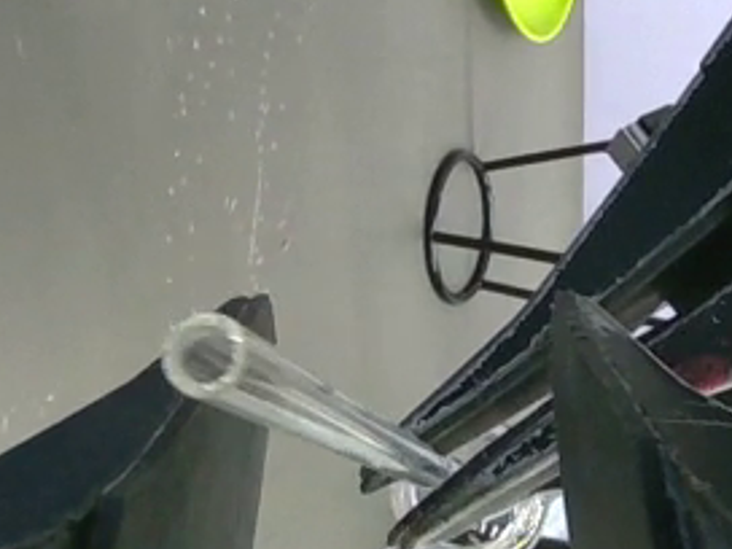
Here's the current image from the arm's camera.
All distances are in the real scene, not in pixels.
The distance separating the point at (491,469) and the point at (703,265) is roughly 49 millimeters.
Of the point at (289,483) and the point at (520,329), the one nearer the lens is the point at (520,329).
The distance from the camera to the point at (703,265) is 168 millimeters.
The estimated distance from the point at (289,483) to the point at (68,359) is 142 millimeters.
Of the two, the point at (679,474) and the point at (491,469), the farther is the point at (491,469).
The distance between the lens and the point at (68,359) is 318 millimeters.
